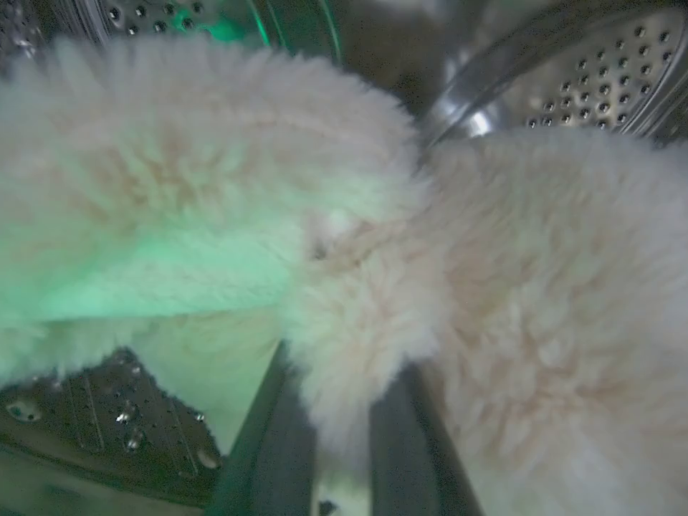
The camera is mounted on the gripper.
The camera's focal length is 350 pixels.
How far are the spot at pixel (542, 62) and the steel drum at (600, 67) from each other? I need it in m. Tell me briefly.
About 0.050 meters, straight-line.
Determine whether the steel drum at (600, 67) is located at a distance greater than 0.2 meters from the camera. (yes/no)
yes
Give me the depth of the spot at pixel (604, 29). I need it in m. Tell me briefly.
Approximately 0.256 meters.
For this image, is the spot at pixel (393, 77) less than 0.1 meters away from the camera? (yes/no)
no
Q: distance between the spot at pixel (632, 92) and the spot at pixel (393, 77)? I need it in m. Tell me briefly.
Close to 0.207 meters.
I want to know how far the spot at pixel (436, 61) is from the camera. I need it in m. Tell me briefly.
0.278 meters from the camera.
